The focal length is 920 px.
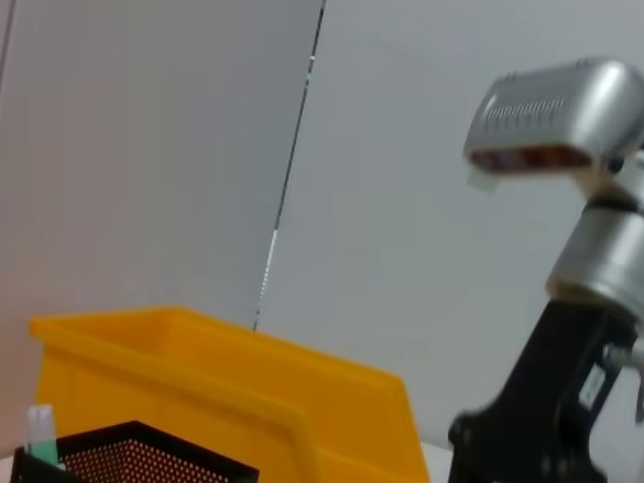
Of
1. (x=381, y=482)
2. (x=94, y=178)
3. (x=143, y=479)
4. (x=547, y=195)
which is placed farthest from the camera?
(x=547, y=195)

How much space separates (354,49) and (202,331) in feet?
1.190

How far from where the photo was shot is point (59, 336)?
1.699 feet

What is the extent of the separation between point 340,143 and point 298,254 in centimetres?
11.7

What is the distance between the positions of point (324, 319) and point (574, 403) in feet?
1.590

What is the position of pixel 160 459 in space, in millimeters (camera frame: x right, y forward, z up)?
(-72, 414, -97)

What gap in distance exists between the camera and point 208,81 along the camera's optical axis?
74.9 centimetres

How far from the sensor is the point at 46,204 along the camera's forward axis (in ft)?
2.024

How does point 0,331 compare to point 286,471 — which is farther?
point 0,331

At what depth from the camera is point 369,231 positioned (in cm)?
88.2

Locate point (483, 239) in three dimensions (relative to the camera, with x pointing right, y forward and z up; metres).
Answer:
(0.148, 0.842, 0.002)

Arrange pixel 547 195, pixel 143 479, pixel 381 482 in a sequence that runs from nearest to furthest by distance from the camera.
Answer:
1. pixel 143 479
2. pixel 381 482
3. pixel 547 195

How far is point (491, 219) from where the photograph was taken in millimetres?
839

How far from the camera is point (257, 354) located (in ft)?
2.000

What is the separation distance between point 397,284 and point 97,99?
35.4cm

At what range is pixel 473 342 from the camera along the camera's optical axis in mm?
852

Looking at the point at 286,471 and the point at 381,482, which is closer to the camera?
the point at 286,471

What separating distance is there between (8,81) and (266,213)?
362 millimetres

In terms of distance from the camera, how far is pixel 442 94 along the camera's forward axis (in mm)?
848

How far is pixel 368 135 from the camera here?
34.53 inches

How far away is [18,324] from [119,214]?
111 mm

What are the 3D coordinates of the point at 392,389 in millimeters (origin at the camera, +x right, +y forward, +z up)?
(44, 568, -92)

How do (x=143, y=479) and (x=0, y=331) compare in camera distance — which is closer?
(x=143, y=479)
